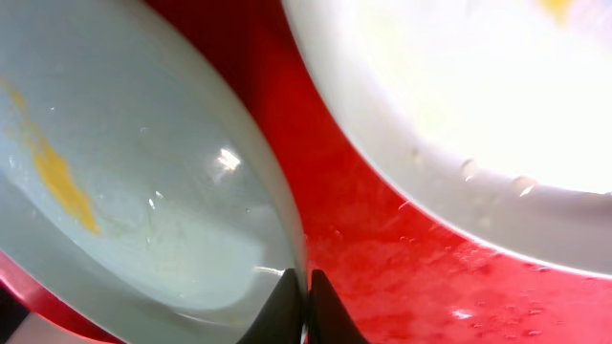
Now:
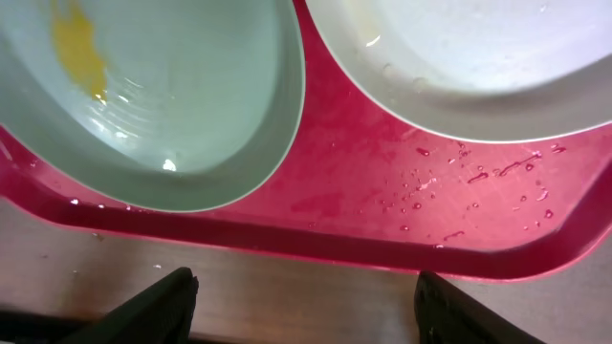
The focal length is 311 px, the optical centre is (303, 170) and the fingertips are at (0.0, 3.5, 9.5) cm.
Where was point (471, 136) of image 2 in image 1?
out of view
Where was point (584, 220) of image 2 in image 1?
out of view
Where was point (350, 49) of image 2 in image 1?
[405, 151]
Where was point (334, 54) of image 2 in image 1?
[377, 168]
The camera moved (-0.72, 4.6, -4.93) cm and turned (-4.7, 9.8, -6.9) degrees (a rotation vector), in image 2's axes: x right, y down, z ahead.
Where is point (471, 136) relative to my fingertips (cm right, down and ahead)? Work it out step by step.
In image 1: out of view, so can't triangulate
Estimated depth ~ 15.2 cm
Right of the camera = (x - centre x) * depth / focal length = (471 - 303) * 15.2 / 311 = 8.2 cm
Down from the camera = (y - centre y) * depth / focal length = (136 - 170) * 15.2 / 311 = -1.7 cm
From the fingertips = (right, down, depth) - fingertips = (8.2, -1.7, 15.2) - (0.0, 3.5, 9.5) = (8.2, -5.2, 5.7) cm
Would closing now pinch that exact spot? no
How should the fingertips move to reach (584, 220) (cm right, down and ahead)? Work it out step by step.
In image 1: out of view, so can't triangulate
Estimated depth ~ 18.6 cm
Right of the camera ~ 17.0 cm
Down from the camera ~ 3.0 cm
From the fingertips = (right, down, depth) - fingertips = (17.0, 3.0, 18.6) - (0.0, 3.5, 9.5) = (17.0, -0.5, 9.1) cm
Would closing now pinch that exact spot? no
